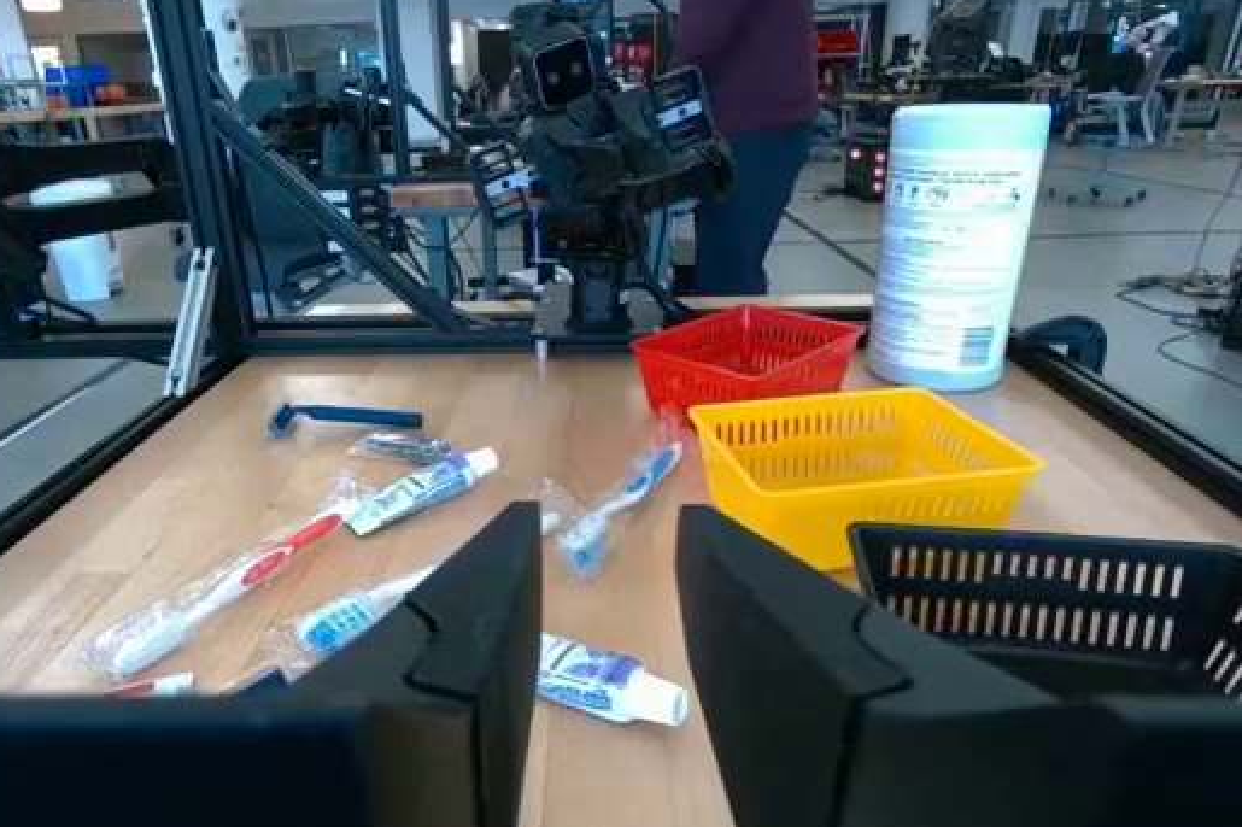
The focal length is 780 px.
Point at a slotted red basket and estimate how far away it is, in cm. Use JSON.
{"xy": [748, 353], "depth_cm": 67.1}
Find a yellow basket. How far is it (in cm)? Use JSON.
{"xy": [823, 461], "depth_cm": 47.0}
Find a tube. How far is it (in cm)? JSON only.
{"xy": [442, 481], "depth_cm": 48.5}
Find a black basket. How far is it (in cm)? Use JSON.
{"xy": [1108, 616], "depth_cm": 33.4}
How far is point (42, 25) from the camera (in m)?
3.800
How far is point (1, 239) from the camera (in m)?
0.731
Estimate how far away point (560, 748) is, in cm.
30.6
